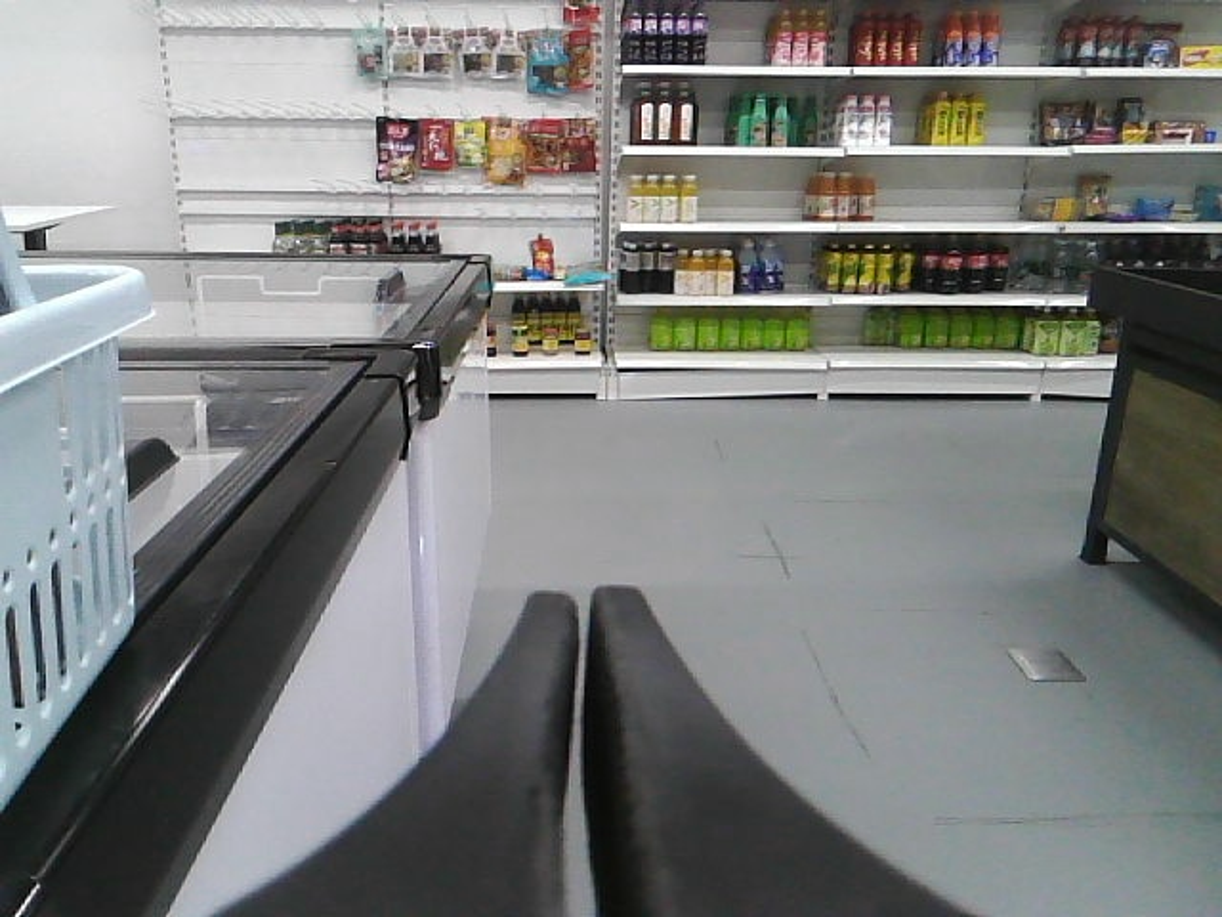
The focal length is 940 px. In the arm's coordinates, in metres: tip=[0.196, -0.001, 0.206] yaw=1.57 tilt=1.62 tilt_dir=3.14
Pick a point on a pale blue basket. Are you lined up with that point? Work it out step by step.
Pale blue basket: pixel (67, 518)
Spot straight below the gripper: below the picture
Gap right in the picture ≈ -0.172 m
Gap up in the picture ≈ 0.196 m
Picture right, in the arm's axes = (cos(yaw), sin(yaw)) = (cos(1.57), sin(1.57)) = (0.001, 1.000)
Picture up, in the arm's axes = (-sin(yaw), cos(yaw)) = (-1.000, 0.001)
Move = gap right × picture right + gap up × picture up = -0.172 × (0.001, 1.000) + 0.196 × (-1.000, 0.001) = (-0.196, -0.172) m
New position = tip + move = (0.196, -0.001) + (-0.196, -0.172) = (0.000, -0.173) m
Distance to move = √((-0.196)² + (-0.172)²) = 0.261 m
Lined up (within 0.02 m)? 0.261 ≥ 0.02, so no
